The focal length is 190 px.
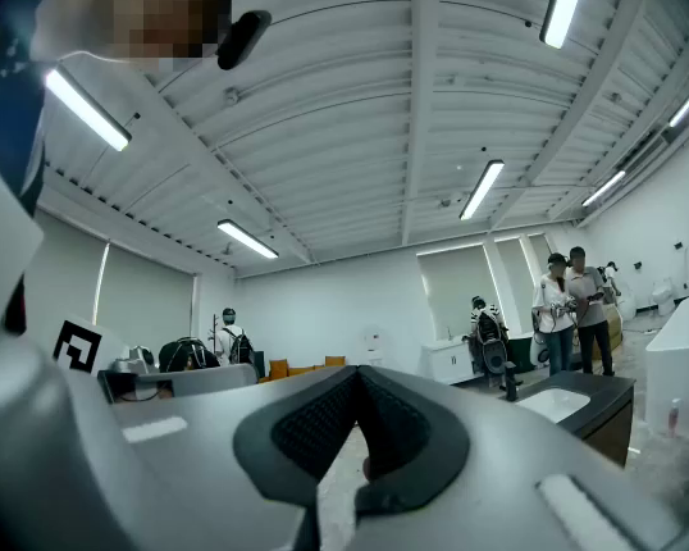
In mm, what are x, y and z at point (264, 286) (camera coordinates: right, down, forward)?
(-1721, 238, 4008)

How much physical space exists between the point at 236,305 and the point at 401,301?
350.4cm

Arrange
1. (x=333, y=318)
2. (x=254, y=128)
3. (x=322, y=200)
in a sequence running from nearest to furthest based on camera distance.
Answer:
(x=254, y=128) → (x=322, y=200) → (x=333, y=318)

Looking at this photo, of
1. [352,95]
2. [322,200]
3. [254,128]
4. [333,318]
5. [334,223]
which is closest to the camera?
[352,95]

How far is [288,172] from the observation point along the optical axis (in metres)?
1.81

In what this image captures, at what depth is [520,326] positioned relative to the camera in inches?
107.76

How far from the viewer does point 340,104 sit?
1.19 m

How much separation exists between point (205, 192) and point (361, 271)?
2794 mm

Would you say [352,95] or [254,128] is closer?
[352,95]

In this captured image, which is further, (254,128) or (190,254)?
(190,254)

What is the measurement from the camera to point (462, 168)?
1888 millimetres

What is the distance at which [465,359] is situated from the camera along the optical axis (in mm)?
2483

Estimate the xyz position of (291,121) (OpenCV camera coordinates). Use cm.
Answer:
(-44.8, -123.6, 127.7)

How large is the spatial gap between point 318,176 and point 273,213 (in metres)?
0.86

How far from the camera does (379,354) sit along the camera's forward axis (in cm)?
298.7

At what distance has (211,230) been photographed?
2.56 m

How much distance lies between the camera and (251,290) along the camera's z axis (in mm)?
4049

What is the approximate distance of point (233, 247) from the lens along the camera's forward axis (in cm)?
318.6

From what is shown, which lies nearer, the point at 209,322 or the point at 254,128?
the point at 254,128

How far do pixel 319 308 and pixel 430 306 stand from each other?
208.0 centimetres

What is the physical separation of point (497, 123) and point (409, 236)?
7.690 ft

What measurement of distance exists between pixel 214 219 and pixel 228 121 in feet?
5.04

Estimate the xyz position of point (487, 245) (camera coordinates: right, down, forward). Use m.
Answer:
(2.903, -0.603, 3.305)
